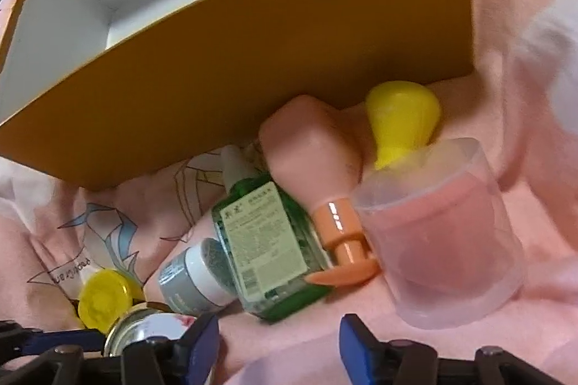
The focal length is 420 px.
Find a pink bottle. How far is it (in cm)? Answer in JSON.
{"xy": [313, 160], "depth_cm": 20.8}
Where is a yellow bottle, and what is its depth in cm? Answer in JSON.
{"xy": [402, 110], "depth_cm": 18.9}
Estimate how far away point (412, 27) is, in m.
0.171
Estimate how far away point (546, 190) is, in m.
0.165
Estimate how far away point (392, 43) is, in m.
0.181
